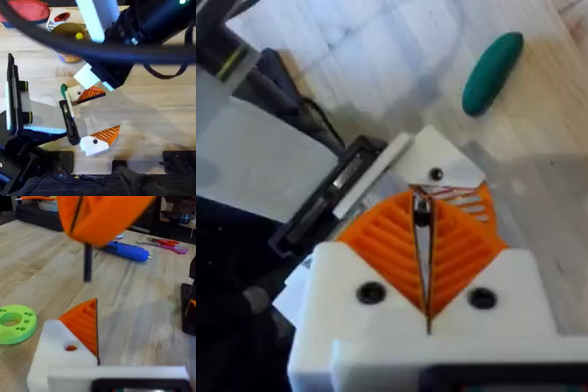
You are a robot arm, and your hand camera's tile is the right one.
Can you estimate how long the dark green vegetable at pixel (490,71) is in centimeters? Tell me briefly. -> Looks like 8.9 centimeters.
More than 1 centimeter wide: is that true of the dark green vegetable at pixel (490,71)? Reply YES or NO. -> YES
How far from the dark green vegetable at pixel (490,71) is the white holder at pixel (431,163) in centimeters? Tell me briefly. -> Somewhere around 17.2 centimeters.
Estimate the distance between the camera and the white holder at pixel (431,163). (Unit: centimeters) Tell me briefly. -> About 25.8 centimeters.
